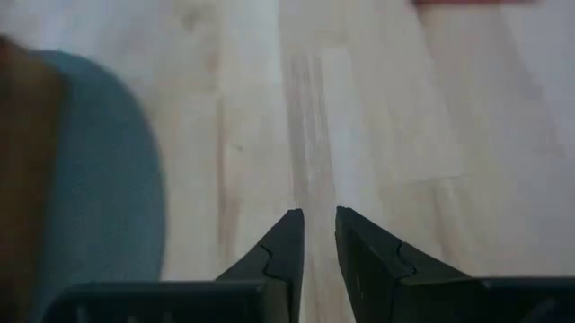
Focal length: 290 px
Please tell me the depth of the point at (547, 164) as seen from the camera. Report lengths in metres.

About 0.138 m.

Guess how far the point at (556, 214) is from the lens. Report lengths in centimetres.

About 13.1 cm.

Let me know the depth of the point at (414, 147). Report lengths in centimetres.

About 15.5 cm.

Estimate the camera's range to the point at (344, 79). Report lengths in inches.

About 7.0 in.

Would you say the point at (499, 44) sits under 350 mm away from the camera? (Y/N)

Y.

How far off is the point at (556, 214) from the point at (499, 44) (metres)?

About 0.096 m.

